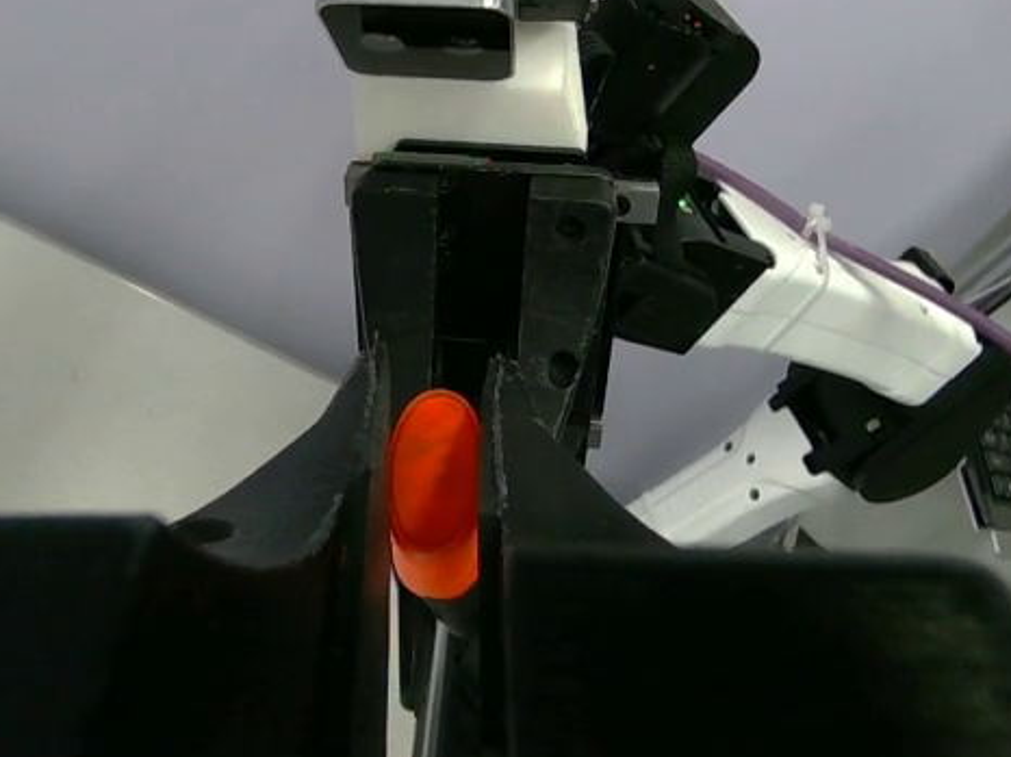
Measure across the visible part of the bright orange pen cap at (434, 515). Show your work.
Actual span ≈ 3.2 cm
Opposite edges: (434, 389), (434, 601)
Span in the image = 601 - 389 = 212 px
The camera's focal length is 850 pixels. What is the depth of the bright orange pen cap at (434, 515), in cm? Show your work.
Distance from the camera = focal length * actual span / span in the image = 850 * 3.2 / 212 = 12.8 cm
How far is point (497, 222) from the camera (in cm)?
21.0
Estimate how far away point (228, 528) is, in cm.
7.5
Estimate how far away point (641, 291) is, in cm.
31.3
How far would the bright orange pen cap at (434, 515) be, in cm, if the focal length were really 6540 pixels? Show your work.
Distance from the camera = focal length * actual span / span in the image = 6540 * 3.2 / 212 = 98.7 cm
